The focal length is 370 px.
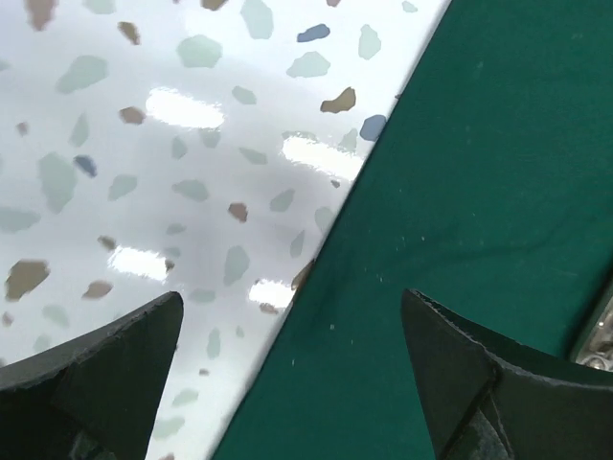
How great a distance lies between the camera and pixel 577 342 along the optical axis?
0.814ft

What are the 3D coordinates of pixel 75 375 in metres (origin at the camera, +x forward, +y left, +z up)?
(0.078, 0.050, -0.030)

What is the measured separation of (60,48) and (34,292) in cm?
11.5

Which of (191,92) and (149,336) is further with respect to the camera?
(191,92)

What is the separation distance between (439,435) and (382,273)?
0.110 m

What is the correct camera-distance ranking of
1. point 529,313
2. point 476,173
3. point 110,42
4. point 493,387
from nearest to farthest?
point 493,387
point 110,42
point 476,173
point 529,313

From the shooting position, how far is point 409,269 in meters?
0.214

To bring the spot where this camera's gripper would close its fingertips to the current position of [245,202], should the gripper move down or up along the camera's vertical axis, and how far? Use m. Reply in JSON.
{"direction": "up", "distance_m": 0.040}

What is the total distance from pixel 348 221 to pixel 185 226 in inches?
3.32

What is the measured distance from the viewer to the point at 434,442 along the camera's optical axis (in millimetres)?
113

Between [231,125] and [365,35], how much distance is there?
0.079m

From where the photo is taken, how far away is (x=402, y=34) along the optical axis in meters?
0.185

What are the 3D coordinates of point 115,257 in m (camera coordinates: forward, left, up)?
(0.185, 0.098, -0.012)

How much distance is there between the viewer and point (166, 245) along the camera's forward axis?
18.8cm

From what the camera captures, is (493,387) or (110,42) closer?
(493,387)

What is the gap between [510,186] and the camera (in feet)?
0.701

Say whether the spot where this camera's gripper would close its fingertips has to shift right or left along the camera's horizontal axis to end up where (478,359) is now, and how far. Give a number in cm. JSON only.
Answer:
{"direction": "right", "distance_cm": 4.5}

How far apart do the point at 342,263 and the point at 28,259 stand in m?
0.156

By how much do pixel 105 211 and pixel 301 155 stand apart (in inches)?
3.91

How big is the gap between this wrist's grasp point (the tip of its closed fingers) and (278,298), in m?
0.060

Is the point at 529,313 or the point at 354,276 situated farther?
the point at 529,313

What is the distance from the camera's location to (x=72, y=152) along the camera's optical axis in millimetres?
171

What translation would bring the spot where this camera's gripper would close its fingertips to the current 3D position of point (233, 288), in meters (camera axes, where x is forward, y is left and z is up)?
(0.052, 0.034, -0.005)

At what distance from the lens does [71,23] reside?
0.160m

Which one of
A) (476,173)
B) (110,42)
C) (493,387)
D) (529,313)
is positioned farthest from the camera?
(529,313)

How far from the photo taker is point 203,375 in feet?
0.683

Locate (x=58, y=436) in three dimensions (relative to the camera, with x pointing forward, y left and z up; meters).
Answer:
(0.073, 0.050, -0.040)
